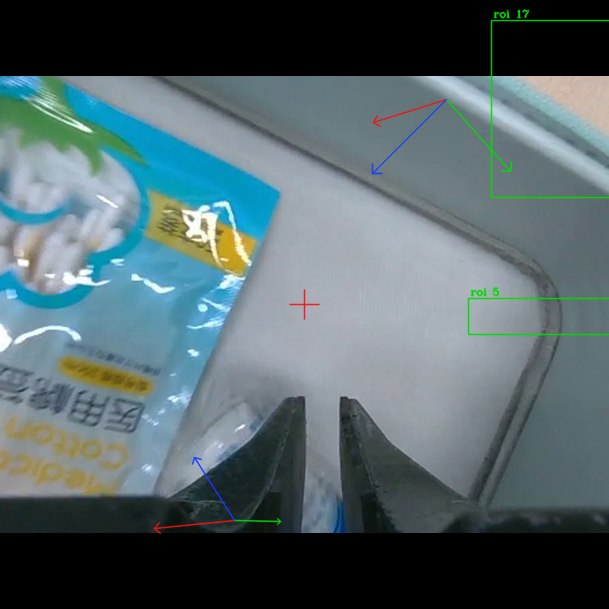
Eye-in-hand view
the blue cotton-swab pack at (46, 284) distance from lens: 15cm
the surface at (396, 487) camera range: 8cm
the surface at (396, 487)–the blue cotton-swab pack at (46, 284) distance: 11cm
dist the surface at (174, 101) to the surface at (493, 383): 14cm
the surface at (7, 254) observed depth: 15cm
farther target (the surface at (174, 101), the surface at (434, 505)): the surface at (174, 101)
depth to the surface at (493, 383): 19cm
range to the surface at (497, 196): 15cm
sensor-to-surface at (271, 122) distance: 17cm
